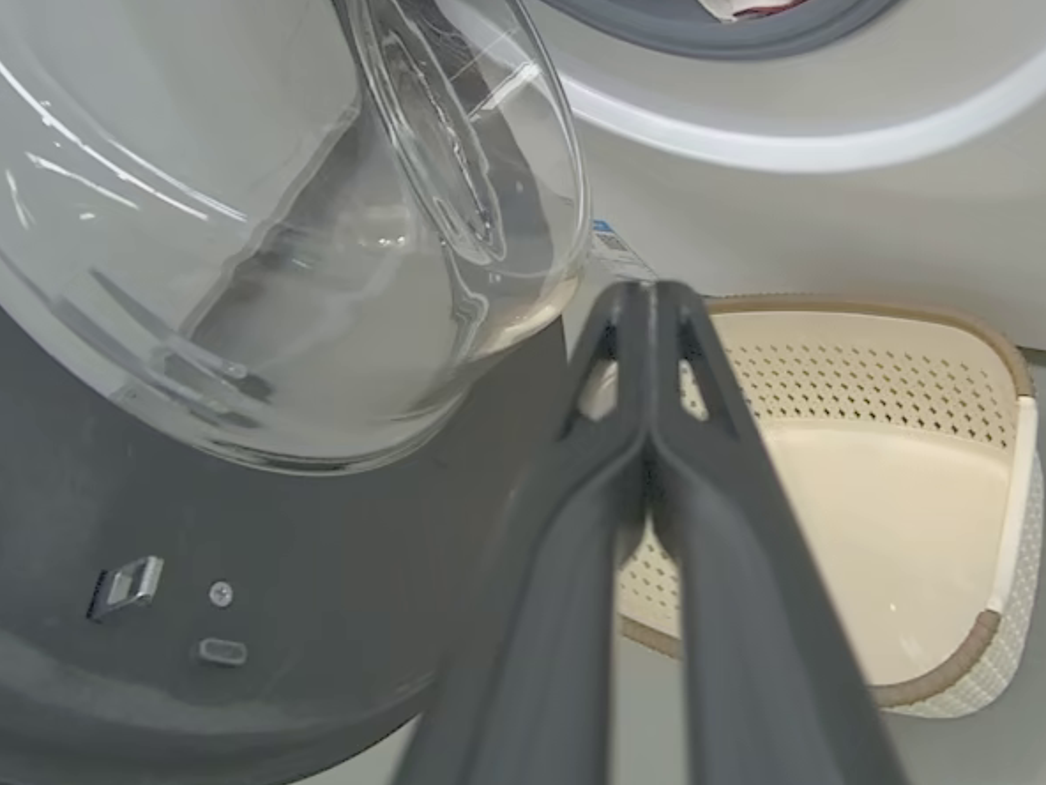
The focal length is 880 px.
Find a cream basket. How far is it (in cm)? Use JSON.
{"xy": [887, 391], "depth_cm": 60.4}
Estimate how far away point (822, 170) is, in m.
0.50
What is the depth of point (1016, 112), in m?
0.40
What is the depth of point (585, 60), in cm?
54.2
